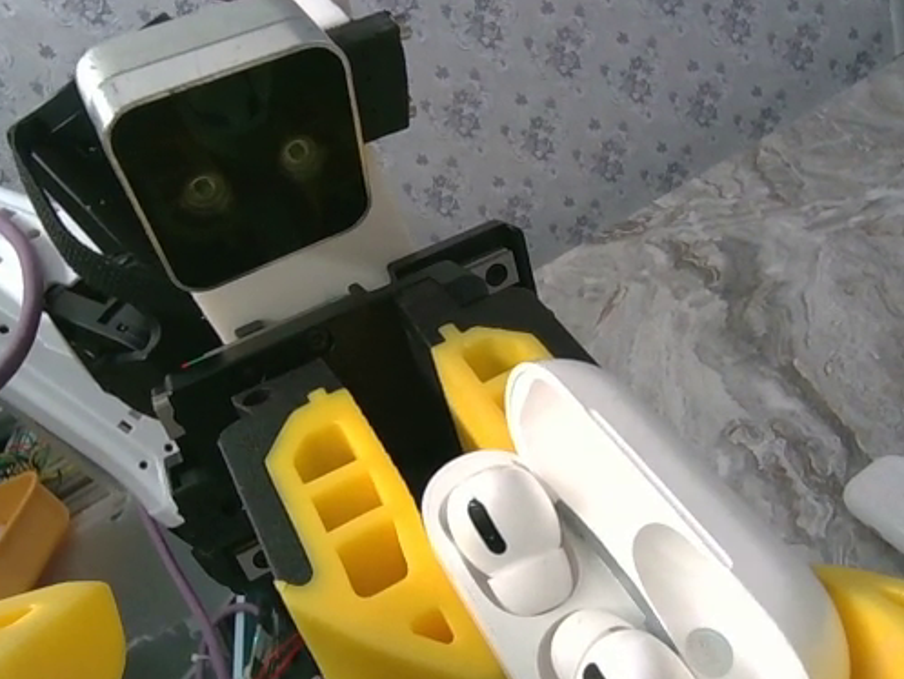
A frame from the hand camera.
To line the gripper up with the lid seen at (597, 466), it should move 0.02 m to the right and 0.02 m up.
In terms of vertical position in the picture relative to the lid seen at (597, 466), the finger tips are further down.
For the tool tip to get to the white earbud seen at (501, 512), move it 0.01 m to the right, 0.01 m up and 0.01 m forward.
